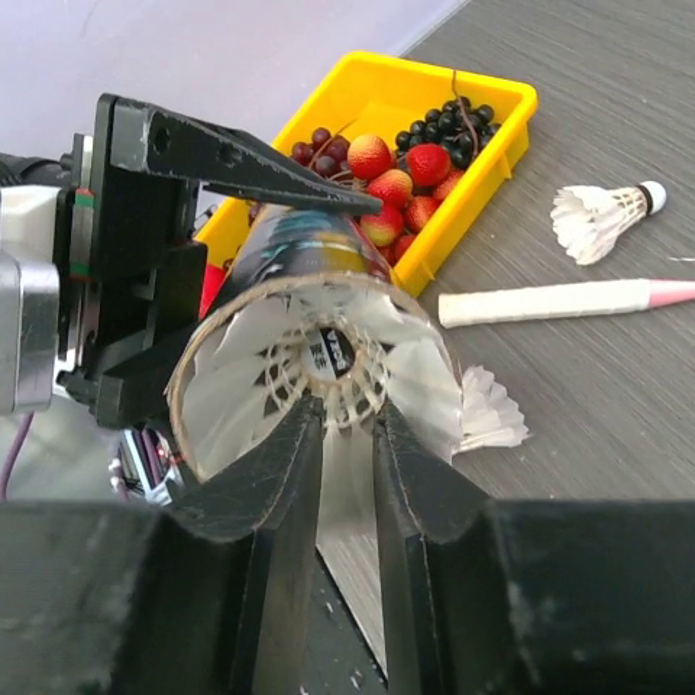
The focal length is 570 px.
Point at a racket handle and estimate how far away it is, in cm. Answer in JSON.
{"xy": [603, 297], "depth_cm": 43.2}
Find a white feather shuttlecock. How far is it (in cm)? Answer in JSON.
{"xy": [592, 216], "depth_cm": 43.9}
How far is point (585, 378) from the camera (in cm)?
43.2
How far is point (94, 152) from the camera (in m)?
0.181
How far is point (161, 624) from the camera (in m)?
0.040
